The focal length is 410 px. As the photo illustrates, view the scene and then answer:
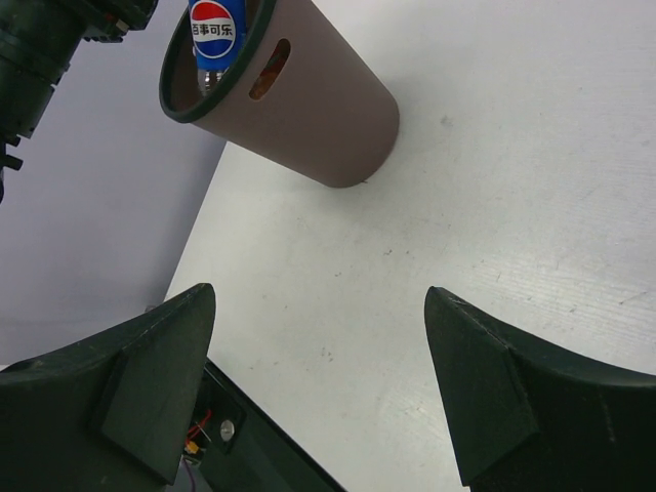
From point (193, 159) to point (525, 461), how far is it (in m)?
0.851

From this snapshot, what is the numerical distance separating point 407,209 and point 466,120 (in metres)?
0.125

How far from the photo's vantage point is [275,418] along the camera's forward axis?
0.544m

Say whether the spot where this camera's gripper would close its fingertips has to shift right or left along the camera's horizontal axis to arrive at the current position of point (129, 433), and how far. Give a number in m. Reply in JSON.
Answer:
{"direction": "left", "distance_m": 0.039}

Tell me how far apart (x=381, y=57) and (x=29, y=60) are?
0.447 meters

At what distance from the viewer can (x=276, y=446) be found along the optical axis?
1.726 ft

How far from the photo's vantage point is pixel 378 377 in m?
0.458

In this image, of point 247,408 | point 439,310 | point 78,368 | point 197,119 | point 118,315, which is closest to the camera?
point 78,368

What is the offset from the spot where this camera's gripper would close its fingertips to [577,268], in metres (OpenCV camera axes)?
(0.227, 0.002, 0.208)

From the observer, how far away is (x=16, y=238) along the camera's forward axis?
0.668 m

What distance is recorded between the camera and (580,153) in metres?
0.380

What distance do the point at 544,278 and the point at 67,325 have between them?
803 millimetres

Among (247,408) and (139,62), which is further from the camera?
(139,62)

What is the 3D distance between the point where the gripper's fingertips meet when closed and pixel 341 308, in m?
0.375

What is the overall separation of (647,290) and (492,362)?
32.2 cm

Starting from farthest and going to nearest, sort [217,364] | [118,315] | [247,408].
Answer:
1. [118,315]
2. [217,364]
3. [247,408]

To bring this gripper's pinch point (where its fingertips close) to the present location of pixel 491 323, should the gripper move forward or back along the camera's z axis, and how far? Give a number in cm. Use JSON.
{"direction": "back", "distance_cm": 4.5}

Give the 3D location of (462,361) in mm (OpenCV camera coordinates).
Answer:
(36, 31, 107)

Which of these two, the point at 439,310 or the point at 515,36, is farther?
the point at 515,36

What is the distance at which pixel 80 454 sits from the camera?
70mm

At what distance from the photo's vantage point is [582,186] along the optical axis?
372 millimetres

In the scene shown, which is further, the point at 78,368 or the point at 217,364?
the point at 217,364

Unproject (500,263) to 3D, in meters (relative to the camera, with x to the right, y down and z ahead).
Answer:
(0.175, 0.019, 0.402)

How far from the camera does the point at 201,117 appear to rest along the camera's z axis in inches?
15.64

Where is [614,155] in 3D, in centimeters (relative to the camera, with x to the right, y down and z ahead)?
(26.1, -8.1, 36.1)

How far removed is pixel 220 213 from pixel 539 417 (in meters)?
0.744

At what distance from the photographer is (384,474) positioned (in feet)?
1.387
